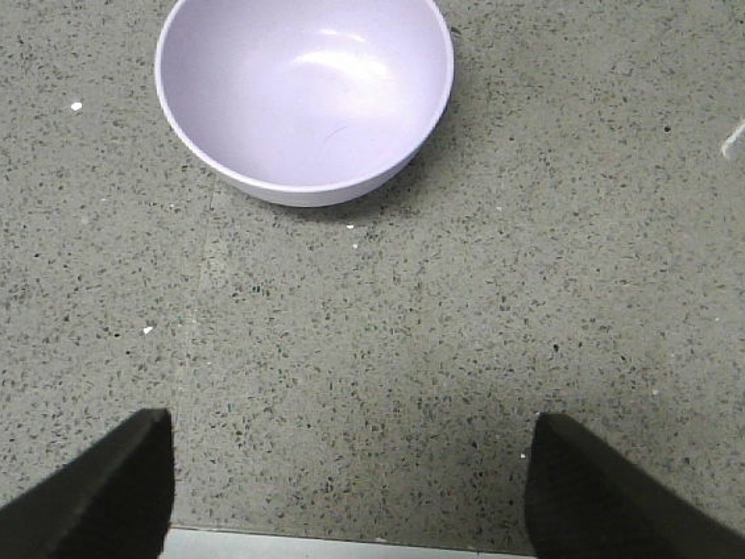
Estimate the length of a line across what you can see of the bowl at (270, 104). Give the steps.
Actual size ≈ 12.4 cm
Endpoints: (160, 104), (447, 104)
Size in the image = 447 − 160 = 287 px
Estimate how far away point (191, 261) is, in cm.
32.3
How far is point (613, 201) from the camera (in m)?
0.33
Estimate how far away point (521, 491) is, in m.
0.29
